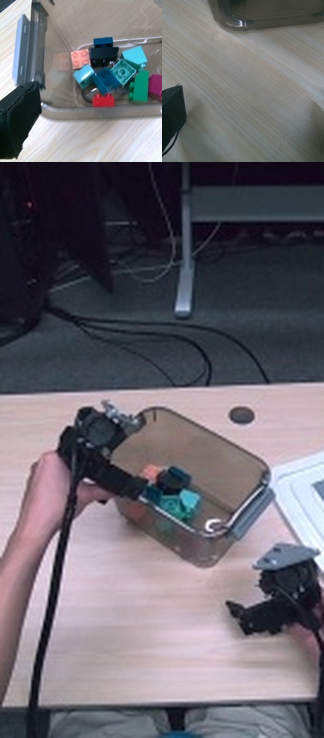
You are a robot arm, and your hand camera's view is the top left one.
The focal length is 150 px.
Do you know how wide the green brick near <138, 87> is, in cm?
2.6
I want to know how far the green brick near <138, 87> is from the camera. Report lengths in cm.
21.7
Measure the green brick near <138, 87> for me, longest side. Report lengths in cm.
4.6
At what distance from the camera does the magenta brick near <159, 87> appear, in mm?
216
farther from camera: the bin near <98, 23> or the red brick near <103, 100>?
bin
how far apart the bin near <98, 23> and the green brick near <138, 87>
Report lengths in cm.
16.0
